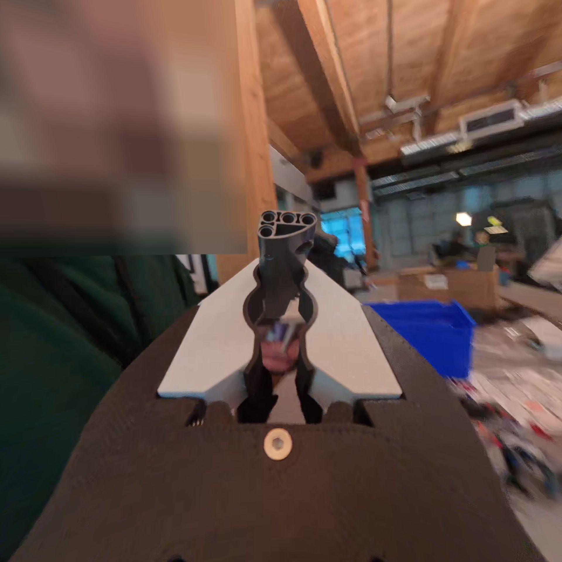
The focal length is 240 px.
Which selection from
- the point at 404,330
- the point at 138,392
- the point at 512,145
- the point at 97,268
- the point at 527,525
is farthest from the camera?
the point at 512,145

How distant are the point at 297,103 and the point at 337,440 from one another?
449.5 cm

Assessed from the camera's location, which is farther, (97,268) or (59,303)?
(97,268)

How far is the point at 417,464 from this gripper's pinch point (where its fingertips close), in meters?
0.121

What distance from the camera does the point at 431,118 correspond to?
3956 mm

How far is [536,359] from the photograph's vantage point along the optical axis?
43.7cm

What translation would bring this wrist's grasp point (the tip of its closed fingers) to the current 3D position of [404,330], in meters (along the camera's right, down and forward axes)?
(0.223, 0.106, 0.277)

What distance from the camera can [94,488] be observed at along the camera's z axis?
0.151 ft

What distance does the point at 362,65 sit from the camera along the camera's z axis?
305.4 centimetres

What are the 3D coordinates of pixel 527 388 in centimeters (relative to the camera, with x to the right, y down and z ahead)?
(37.9, 16.5, 36.2)

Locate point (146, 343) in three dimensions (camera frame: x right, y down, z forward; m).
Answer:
(-0.181, 0.084, 0.317)

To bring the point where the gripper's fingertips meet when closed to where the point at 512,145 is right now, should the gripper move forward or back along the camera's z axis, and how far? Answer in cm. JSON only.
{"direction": "forward", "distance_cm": 426.5}

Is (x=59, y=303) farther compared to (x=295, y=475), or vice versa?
(x=59, y=303)

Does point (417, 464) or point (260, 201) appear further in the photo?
point (260, 201)

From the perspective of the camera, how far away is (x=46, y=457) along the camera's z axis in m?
0.191

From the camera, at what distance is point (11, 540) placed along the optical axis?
0.551 feet

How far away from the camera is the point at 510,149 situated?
4.498 m

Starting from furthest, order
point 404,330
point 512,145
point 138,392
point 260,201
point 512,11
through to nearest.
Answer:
point 512,145, point 512,11, point 260,201, point 404,330, point 138,392

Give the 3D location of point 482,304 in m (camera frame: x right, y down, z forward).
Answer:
(0.642, 0.074, 0.752)

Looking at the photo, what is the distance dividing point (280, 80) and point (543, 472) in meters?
4.060

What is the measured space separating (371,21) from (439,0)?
25.26 inches

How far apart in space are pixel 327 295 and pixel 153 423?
0.072m

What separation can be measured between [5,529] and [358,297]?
1335 millimetres

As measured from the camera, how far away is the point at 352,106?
12.617 feet

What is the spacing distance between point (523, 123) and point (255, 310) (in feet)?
17.564

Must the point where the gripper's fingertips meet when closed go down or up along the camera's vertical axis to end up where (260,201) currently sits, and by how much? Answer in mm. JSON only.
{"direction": "up", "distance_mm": 238}

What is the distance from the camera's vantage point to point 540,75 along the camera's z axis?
10.365 ft
